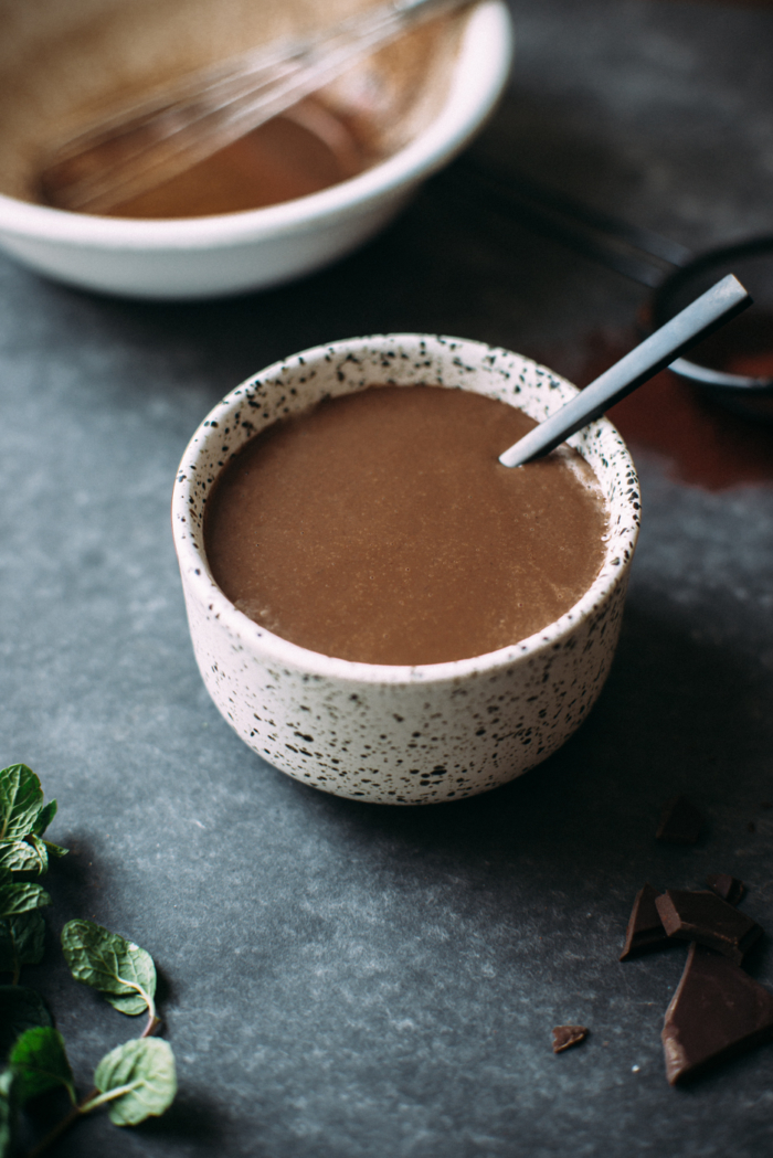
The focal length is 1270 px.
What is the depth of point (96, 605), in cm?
33.4
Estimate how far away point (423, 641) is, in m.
0.257
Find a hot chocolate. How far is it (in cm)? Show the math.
Position in the image: (403, 528)
Edge pixels: (209, 524), (605, 528)
Span in the image = √((605 − 209)² + (528 − 524)²) = 396 px
Physical span ≈ 8.7 cm
Distance from the camera = focal length × physical span / span in the image = 1270 × 8.7 / 396 = 27.9 cm
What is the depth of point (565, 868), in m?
0.281
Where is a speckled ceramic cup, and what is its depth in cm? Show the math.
Position in the image: (401, 702)
Edge pixels: (359, 340), (432, 803)
Span in the image = √((432 − 359)² + (803 − 340)²) = 469 px
Physical span ≈ 9.7 cm
Distance from the camera = focal length × physical span / span in the image = 1270 × 9.7 / 469 = 26.3 cm
